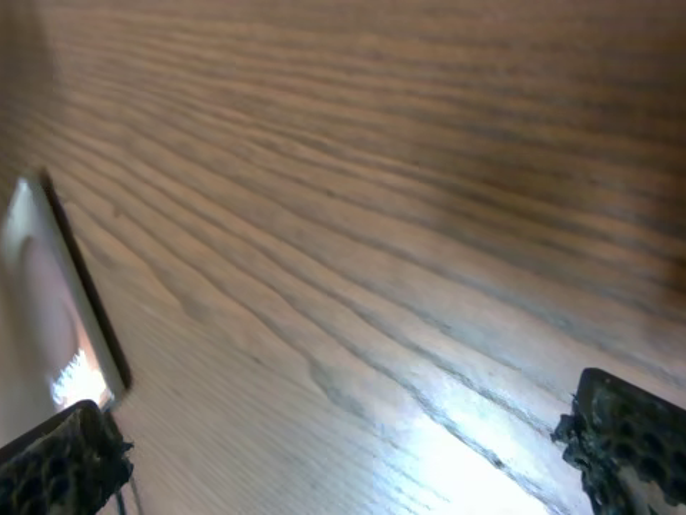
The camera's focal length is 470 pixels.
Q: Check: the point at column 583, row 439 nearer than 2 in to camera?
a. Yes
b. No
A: b
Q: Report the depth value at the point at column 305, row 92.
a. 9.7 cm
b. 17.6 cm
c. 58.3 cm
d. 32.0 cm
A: b
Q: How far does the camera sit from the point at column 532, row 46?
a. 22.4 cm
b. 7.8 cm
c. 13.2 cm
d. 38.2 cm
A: c
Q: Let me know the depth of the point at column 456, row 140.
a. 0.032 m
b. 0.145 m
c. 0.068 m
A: b
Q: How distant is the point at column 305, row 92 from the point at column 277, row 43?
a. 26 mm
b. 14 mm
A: a
